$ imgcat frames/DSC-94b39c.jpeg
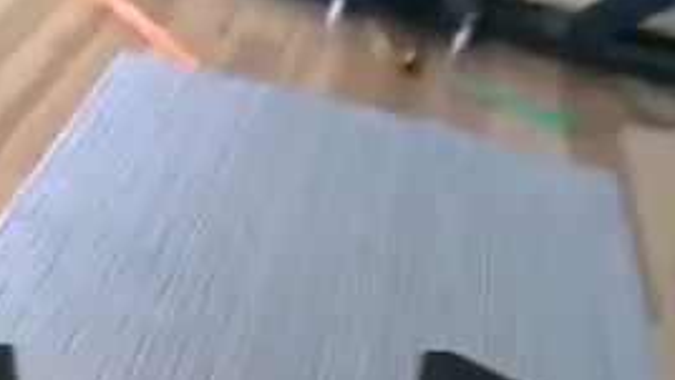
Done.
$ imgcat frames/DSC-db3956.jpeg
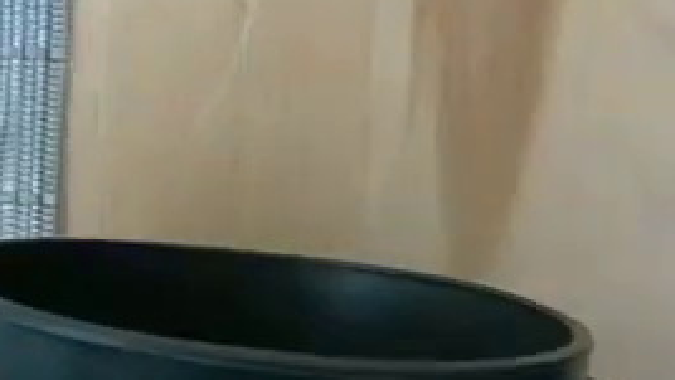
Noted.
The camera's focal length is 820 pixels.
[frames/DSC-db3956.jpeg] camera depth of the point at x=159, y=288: 5in.
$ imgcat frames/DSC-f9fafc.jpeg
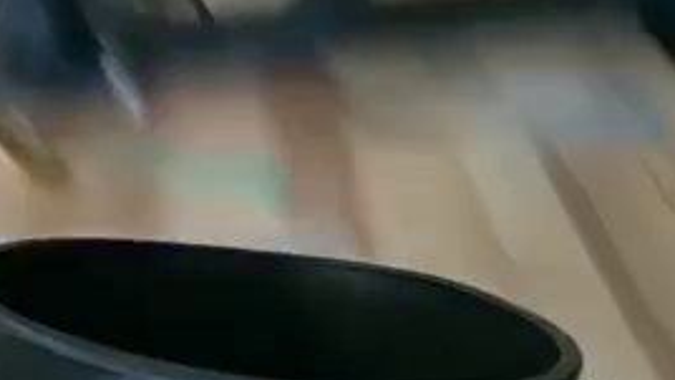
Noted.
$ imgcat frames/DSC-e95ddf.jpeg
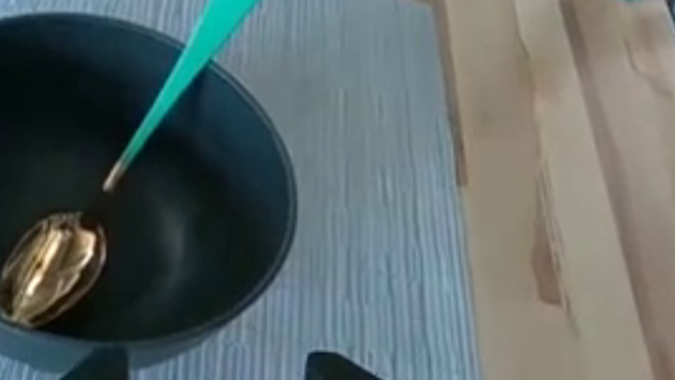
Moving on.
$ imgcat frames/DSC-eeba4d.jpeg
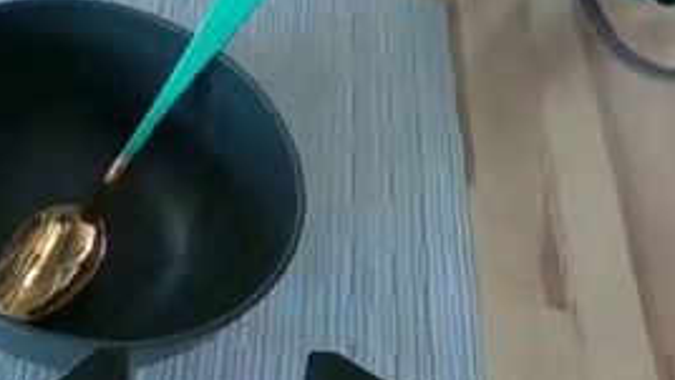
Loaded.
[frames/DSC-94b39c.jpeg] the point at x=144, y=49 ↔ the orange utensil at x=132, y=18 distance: 2in.
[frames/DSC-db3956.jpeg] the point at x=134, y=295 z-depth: 5in.
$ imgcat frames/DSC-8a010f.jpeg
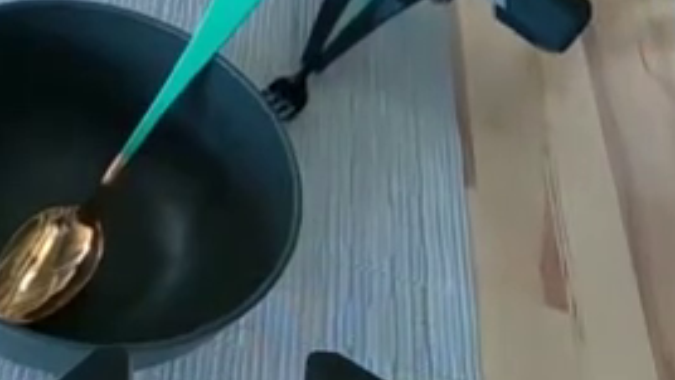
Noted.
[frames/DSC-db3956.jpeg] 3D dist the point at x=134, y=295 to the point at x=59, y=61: 2in.
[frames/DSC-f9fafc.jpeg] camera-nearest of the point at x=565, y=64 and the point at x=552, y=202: The point at x=552, y=202.
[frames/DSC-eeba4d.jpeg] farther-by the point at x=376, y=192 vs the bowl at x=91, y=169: 4in.
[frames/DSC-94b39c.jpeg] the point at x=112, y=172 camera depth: 20in.
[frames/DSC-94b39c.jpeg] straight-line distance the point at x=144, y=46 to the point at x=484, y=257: 12in.
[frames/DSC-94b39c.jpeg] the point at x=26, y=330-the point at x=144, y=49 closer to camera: The point at x=26, y=330.
